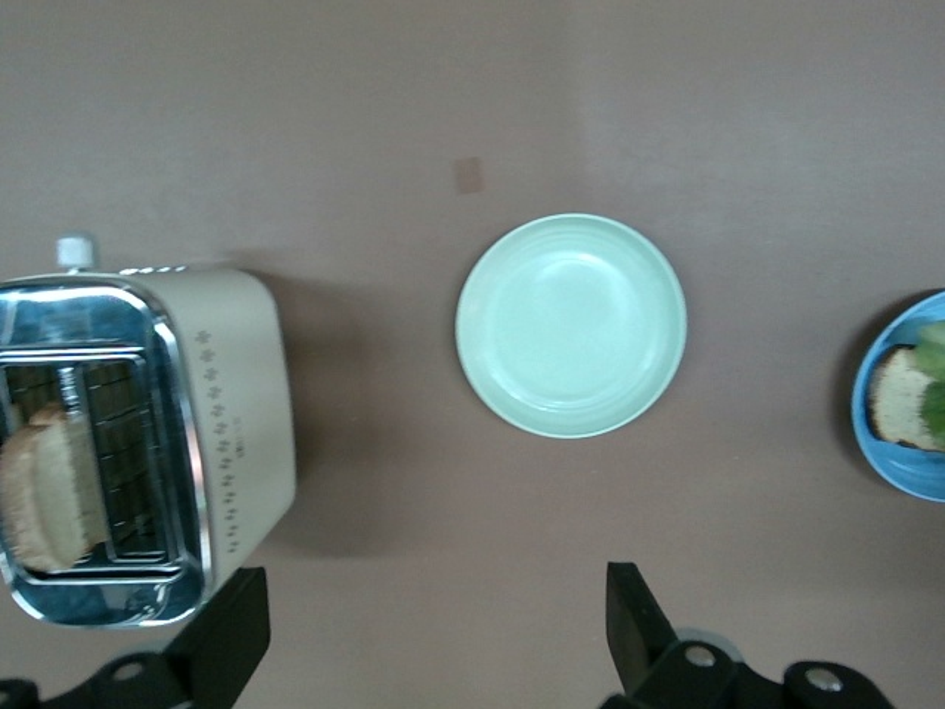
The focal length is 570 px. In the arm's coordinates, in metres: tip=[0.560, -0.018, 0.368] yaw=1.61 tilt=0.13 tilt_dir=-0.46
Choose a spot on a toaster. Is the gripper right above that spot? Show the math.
Toaster: pixel (142, 442)
Going straight down, the gripper lands at: (491, 347)
Offset right in the image: about -0.230 m
Offset up in the image: about -0.033 m
Image right, in the arm's axes = (cos(yaw), sin(yaw)) = (cos(1.61), sin(1.61)) = (-0.039, 0.999)
Image up, in the arm's axes = (-sin(yaw), cos(yaw)) = (-0.999, -0.039)
Move = offset right * image right + offset up * image up = -0.230 * (-0.039, 0.999) + (-0.033) * (-0.999, -0.039) = (0.042, -0.228) m
Target = tip + move = (0.560, -0.018) + (0.042, -0.228) = (0.602, -0.246) m
Length of the move = sqrt(0.042^2 + (-0.228)^2) = 0.232 m
Lined up (within 0.02 m)? 0.232 >= 0.02, so no
